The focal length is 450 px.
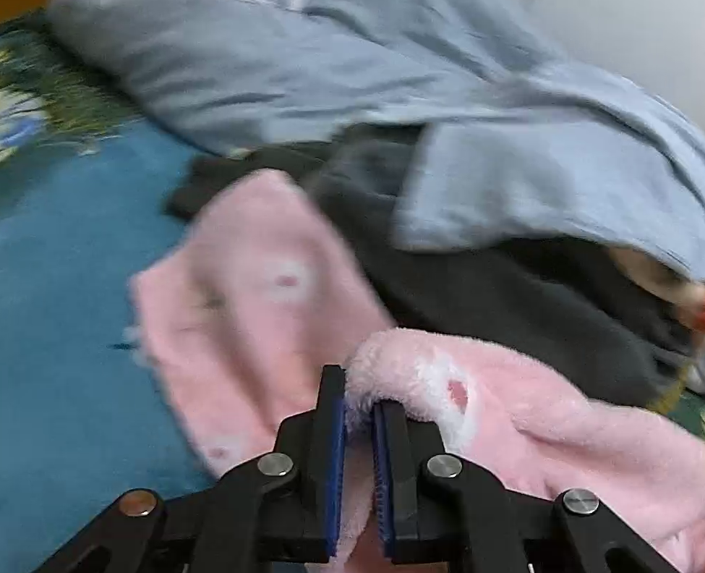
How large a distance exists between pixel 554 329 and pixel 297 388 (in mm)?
163

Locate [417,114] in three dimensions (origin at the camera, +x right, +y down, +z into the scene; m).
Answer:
(0.050, -0.131, 0.321)

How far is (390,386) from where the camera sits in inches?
4.22

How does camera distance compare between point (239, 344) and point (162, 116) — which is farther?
point (162, 116)

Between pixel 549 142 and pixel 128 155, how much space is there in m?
0.420

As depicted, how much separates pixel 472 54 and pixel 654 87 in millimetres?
927

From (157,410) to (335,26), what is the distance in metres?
0.665

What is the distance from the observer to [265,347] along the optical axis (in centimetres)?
29.3

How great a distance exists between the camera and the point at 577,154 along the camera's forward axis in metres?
0.230

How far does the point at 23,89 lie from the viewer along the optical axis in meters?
0.449

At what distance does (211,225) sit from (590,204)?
0.876ft

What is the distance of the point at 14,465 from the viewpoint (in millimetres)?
222

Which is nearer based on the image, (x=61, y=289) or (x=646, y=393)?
(x=646, y=393)

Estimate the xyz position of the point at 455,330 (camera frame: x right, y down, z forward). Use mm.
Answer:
(62, 27, 264)

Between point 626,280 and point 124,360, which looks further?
point 124,360

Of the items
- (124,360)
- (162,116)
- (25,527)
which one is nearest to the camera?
(25,527)

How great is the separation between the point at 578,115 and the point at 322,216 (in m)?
0.190

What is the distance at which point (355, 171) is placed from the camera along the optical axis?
0.306 meters

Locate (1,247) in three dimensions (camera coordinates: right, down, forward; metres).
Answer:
(-0.325, -0.030, 0.316)

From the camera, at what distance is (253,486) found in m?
0.071

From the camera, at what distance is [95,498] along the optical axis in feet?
0.765

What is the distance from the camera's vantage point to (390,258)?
11.18 inches

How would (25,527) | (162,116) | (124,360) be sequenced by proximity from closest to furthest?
(25,527), (124,360), (162,116)
